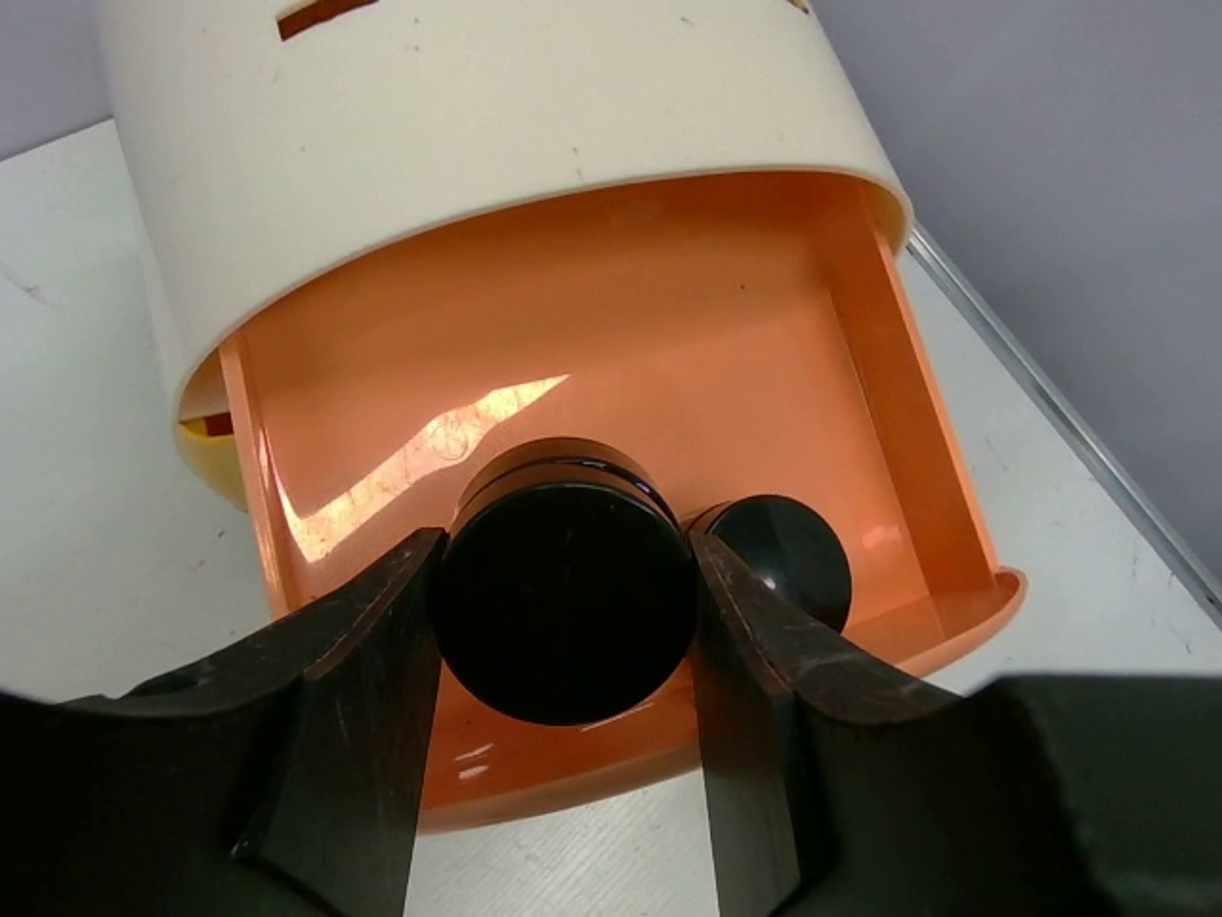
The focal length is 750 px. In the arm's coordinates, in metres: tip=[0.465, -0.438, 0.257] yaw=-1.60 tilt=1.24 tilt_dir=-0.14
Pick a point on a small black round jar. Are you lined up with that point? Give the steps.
Small black round jar: pixel (564, 631)
Going straight down, the gripper lands at: (569, 550)
Offset right in the image ≈ -0.005 m
Offset up in the image ≈ -0.018 m
Image right, in the arm's axes = (cos(yaw), sin(yaw)) = (cos(-1.60), sin(-1.60)) = (-0.029, -1.000)
Image up, in the arm's axes = (-sin(yaw), cos(yaw)) = (1.000, -0.029)
Move = offset right × image right + offset up × image up = -0.005 × (-0.029, -1.000) + (-0.018) × (1.000, -0.029) = (-0.018, 0.006) m
New position = tip + move = (0.465, -0.438) + (-0.018, 0.006) = (0.447, -0.432) m
Distance to move = √((-0.018)² + 0.006²) = 0.019 m
Lined up (within 0.02 m)? 0.019 < 0.02, so yes
